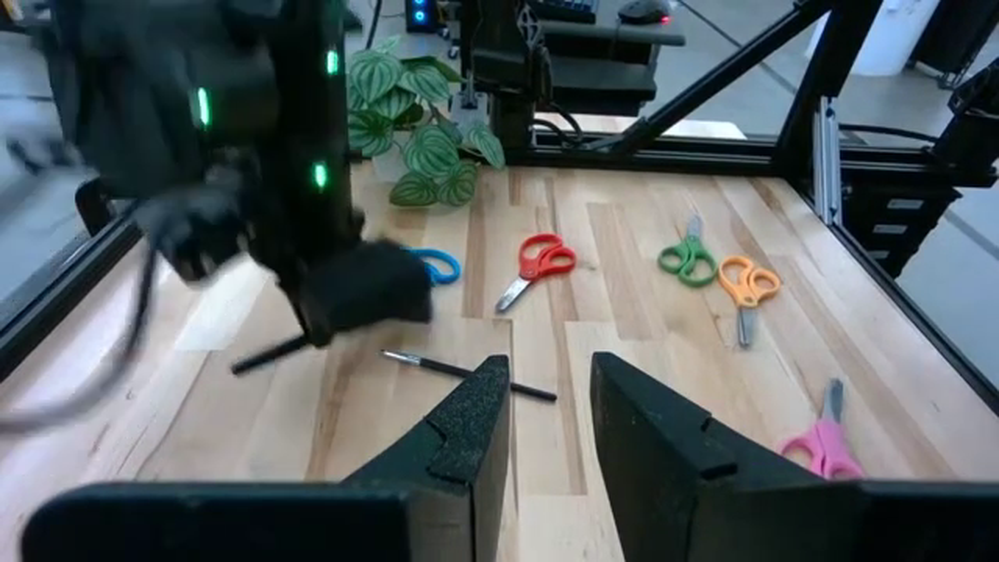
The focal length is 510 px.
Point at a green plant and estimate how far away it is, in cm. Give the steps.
Location: (397, 86)
Edges: (367, 50), (461, 203)
Apparent span = sqrt((461 - 367)^2 + (203 - 50)^2) = 180 px
Real span: about 18.2 cm
Depth = focal length * real span / apparent span = 510 * 18.2 / 180 = 51.6 cm
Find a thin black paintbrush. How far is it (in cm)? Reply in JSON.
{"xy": [408, 358], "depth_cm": 38.5}
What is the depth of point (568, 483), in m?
0.31
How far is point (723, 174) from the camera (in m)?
0.65
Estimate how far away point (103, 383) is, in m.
0.35
